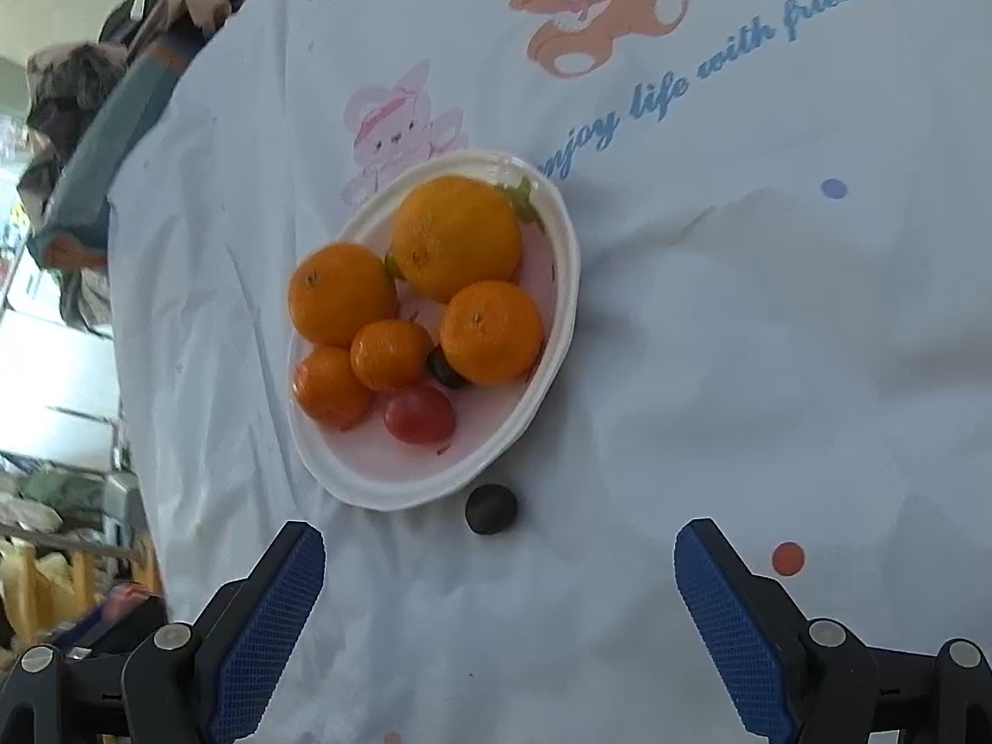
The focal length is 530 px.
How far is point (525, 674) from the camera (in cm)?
19.6
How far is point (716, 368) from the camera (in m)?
0.180
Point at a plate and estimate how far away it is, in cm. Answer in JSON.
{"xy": [359, 465], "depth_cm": 27.1}
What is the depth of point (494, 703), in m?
0.198
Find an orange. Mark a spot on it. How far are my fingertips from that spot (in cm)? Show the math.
Where the fingertips would meet: at (503, 533), depth: about 12.9 cm
Orange: at (493, 329), depth: about 21.7 cm
Forward = object depth - fingertip depth = 21.7 - 12.9 = 8.8 cm
Right of the fingertips: about -0.3 cm
Down from the fingertips: about -6.0 cm
Straight-line distance = sqrt(forward^2 + right^2 + down^2) = sqrt(8.8^2 + (-0.3)^2 + (-6.0)^2) = 10.7 cm
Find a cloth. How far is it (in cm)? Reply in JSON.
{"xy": [871, 142], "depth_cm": 15.2}
